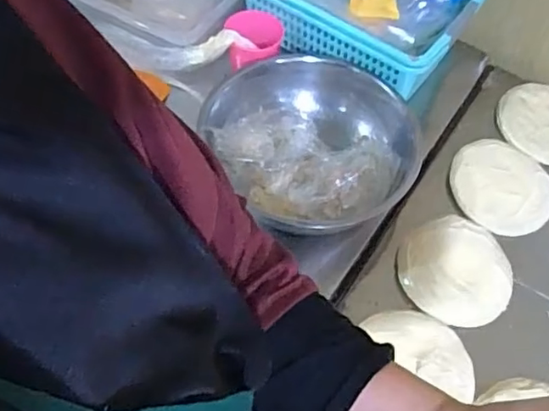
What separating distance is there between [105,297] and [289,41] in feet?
2.255

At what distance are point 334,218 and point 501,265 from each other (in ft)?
0.764

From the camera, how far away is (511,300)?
71.4 centimetres

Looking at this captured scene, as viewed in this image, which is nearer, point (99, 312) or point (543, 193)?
point (99, 312)

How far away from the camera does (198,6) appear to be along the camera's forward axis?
80.2 cm

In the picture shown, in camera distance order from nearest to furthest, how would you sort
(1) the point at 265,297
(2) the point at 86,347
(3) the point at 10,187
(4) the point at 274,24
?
(3) the point at 10,187 < (2) the point at 86,347 < (1) the point at 265,297 < (4) the point at 274,24

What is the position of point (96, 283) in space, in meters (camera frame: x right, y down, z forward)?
(-0.057, 0.025, 0.203)

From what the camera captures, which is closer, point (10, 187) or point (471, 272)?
point (10, 187)

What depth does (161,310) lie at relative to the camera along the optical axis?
24.9 centimetres

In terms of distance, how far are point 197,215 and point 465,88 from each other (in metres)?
0.670

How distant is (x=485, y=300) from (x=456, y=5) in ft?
1.431

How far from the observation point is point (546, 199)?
76.3cm

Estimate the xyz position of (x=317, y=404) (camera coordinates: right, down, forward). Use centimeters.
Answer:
(2.5, 11.3, 33.7)

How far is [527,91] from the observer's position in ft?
2.843

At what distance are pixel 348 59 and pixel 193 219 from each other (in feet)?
1.841

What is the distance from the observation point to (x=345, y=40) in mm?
769

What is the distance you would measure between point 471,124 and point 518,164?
105mm

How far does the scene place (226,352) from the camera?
31.2 cm

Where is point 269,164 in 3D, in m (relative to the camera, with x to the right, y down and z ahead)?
(-0.004, -0.050, 0.718)

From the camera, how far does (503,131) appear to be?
82.2cm

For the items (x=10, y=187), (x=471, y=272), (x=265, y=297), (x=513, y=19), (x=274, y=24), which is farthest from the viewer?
(x=513, y=19)

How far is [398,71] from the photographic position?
2.458ft

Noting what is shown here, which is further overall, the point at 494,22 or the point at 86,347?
the point at 494,22
